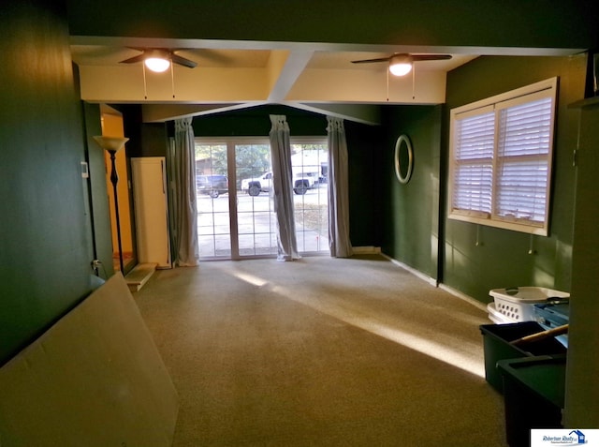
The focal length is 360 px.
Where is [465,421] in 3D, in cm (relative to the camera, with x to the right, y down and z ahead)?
(92, 110, 199)

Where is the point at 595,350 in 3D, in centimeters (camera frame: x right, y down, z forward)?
(108, 46, 131)

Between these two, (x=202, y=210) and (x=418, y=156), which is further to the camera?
(x=202, y=210)

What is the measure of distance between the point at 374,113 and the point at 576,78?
3261 mm

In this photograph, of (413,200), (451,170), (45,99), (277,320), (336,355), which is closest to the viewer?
(45,99)

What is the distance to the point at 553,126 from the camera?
2.76 meters

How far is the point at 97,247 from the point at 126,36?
286 cm

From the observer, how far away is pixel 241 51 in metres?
3.31

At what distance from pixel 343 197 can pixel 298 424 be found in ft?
14.3

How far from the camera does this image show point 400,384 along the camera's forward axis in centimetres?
235

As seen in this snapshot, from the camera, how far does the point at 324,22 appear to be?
1.95m

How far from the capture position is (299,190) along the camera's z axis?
20.1ft

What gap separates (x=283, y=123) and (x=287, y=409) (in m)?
4.47

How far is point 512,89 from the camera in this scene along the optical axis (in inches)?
125

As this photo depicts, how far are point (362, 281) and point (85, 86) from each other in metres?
3.88

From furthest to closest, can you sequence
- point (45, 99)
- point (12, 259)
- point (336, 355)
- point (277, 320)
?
point (277, 320), point (336, 355), point (45, 99), point (12, 259)

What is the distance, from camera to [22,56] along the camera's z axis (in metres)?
1.30

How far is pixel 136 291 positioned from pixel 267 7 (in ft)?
12.2

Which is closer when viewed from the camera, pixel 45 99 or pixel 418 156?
pixel 45 99

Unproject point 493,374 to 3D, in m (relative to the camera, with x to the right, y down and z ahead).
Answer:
(1.24, 0.96, 2.28)

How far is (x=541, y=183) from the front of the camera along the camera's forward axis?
2916 mm

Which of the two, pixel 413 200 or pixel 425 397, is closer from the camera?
pixel 425 397

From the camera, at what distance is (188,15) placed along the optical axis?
1852 mm
